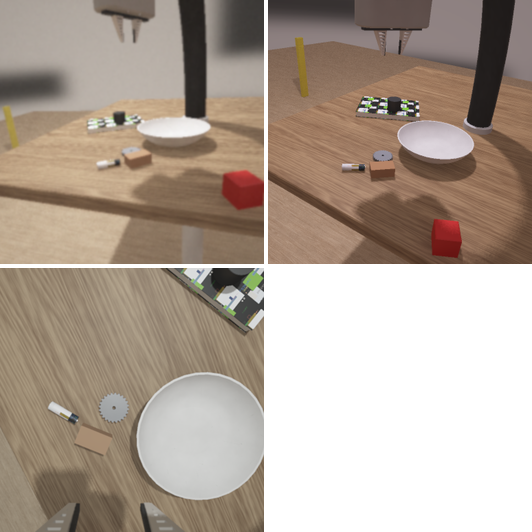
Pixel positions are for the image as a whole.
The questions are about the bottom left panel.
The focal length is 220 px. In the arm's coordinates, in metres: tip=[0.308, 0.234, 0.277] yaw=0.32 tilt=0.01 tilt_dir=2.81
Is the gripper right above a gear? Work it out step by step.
Gear: pixel (115, 412)
Going straight down, the gripper lands at: (111, 420)
Error right in the picture: about 0.006 m
Error up in the picture: about 0.013 m
Picture right, in the arm's axes = (cos(yaw), sin(yaw)) = (cos(0.32), sin(0.32)) = (0.949, 0.315)
Picture up, in the arm's axes = (-sin(yaw), cos(yaw)) = (-0.315, 0.949)
Move = error right * picture right + error up * picture up = 0.006 * (0.949, 0.315) + 0.013 * (-0.315, 0.949) = (0.002, 0.014) m
Target = tip + move = (0.308, 0.234) + (0.002, 0.014) = (0.310, 0.248) m
Distance to move = sqrt(0.002^2 + 0.014^2) = 0.014 m
Lined up (within 0.02 m)? 0.014 < 0.02, so yes
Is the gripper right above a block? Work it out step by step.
Block: pixel (93, 438)
Going straight down, the gripper lands at: (111, 420)
Error right in the picture: about -0.028 m
Error up in the picture: about -0.028 m
Picture right, in the arm's axes = (cos(yaw), sin(yaw)) = (cos(0.32), sin(0.32)) = (0.949, 0.315)
Picture up, in the arm's axes = (-sin(yaw), cos(yaw)) = (-0.315, 0.949)
Move = error right * picture right + error up * picture up = -0.028 * (0.949, 0.315) + (-0.028) * (-0.315, 0.949) = (-0.018, -0.035) m
Target = tip + move = (0.308, 0.234) + (-0.018, -0.035) = (0.290, 0.199) m
Distance to move = sqrt((-0.018)^2 + (-0.035)^2) = 0.039 m
Lined up (within 0.02 m)? 0.039 >= 0.02, so no
